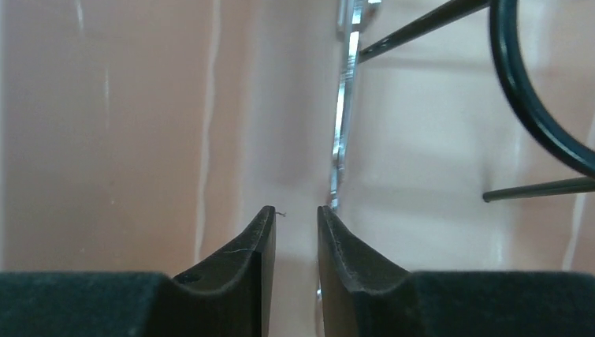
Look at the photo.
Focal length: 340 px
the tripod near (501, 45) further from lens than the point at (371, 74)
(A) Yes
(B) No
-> B
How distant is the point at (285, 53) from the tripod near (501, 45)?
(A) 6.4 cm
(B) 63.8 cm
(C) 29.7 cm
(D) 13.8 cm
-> D
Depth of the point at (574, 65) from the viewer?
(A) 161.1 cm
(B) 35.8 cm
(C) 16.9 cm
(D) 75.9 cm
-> C
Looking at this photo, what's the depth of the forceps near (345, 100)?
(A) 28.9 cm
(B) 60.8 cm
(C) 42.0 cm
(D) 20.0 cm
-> D
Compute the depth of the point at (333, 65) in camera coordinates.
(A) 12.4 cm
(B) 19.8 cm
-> B
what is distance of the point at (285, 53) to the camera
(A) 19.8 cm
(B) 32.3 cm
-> A
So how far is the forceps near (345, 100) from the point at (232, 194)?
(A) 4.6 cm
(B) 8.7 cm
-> B
